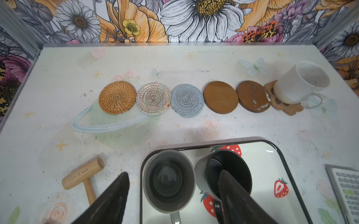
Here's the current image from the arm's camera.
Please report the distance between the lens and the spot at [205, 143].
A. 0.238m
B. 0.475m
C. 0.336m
C
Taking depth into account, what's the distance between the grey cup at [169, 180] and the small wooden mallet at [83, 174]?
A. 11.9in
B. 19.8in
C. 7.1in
C
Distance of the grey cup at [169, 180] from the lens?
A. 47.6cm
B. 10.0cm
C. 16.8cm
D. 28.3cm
D
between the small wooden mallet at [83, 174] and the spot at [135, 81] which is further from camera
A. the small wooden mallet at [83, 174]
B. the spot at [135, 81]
B
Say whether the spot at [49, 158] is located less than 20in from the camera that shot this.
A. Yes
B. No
A
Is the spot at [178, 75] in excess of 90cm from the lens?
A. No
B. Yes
A
